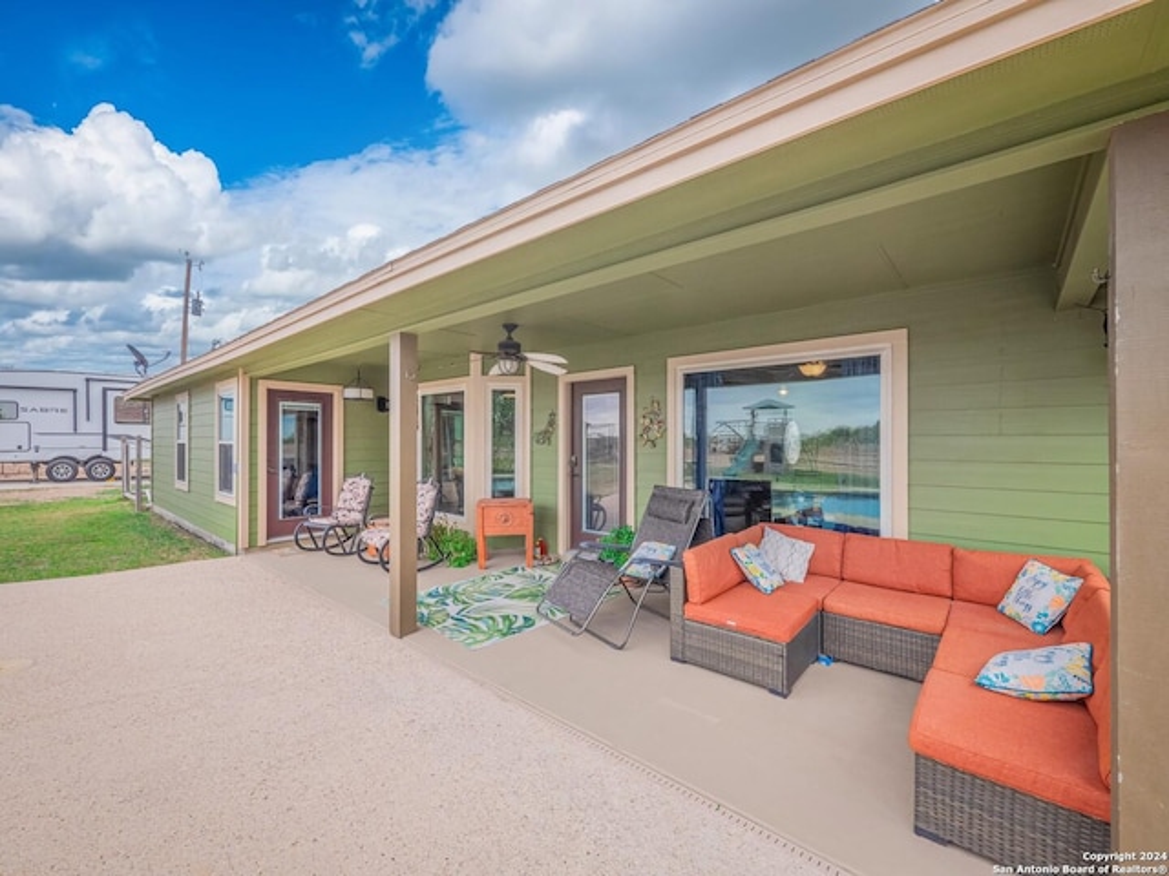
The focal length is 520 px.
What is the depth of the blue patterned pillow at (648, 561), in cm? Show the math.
Edges: (623, 575), (674, 546)
Actual span ~ 44.1 cm
Span in pixels = sqrt((674 - 623)**2 + (575 - 546)**2) = 59 px
Distance from the camera = focal length * actual span / span in pixels = 520 * 44.1 / 59 = 388.7 cm
